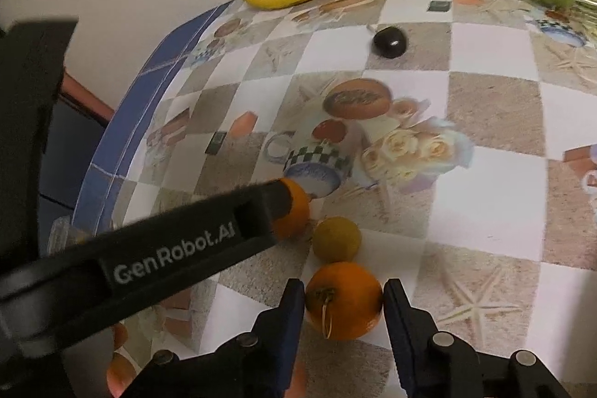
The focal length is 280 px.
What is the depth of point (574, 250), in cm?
11.4
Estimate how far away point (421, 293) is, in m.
0.141
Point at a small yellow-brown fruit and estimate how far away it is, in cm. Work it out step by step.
Location: (336, 239)
Endpoints: (311, 242), (361, 236)
Size in pixels = √((361 − 311)² + (242 − 236)²) = 50 px
Physical size ≈ 2.8 cm
Distance = focal length × physical size ÷ size in pixels = 280 × 2.8 ÷ 50 = 15.7 cm
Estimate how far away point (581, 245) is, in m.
0.112
